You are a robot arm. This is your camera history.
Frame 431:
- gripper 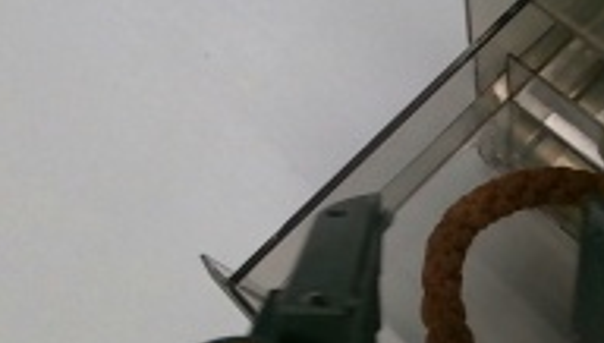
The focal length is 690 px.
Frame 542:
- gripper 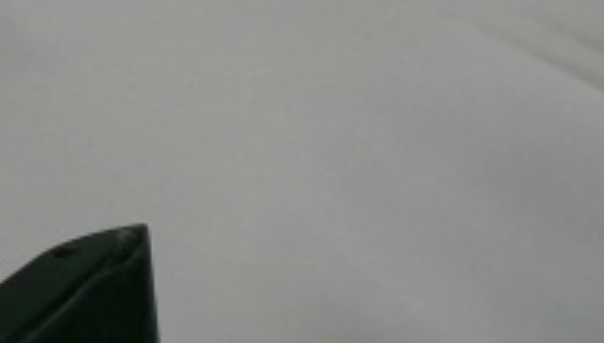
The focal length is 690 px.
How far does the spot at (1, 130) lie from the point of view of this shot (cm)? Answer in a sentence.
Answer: The camera is separated from the spot at (1, 130) by 25.8cm.
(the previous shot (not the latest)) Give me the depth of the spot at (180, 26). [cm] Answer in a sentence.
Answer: The z-distance from the camera to the spot at (180, 26) is 22.2cm.
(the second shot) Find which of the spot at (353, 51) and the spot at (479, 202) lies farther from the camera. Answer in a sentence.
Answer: As for the spot at (353, 51) and the spot at (479, 202), the farther away is the spot at (353, 51).
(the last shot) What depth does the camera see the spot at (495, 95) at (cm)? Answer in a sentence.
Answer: From where the picture was taken, the spot at (495, 95) is about 18.8cm away.
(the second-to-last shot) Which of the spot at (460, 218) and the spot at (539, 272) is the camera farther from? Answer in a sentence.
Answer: Checking the spot at (460, 218) against the spot at (539, 272), the farther from the camera turns out to be the spot at (539, 272).
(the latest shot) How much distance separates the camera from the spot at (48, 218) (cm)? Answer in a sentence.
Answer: The distance between the camera and the spot at (48, 218) comes out to 22.3cm.
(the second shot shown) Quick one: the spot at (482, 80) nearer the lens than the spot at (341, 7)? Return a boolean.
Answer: true
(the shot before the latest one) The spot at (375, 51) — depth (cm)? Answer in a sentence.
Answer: The scene depth at the spot at (375, 51) is 19.9cm.
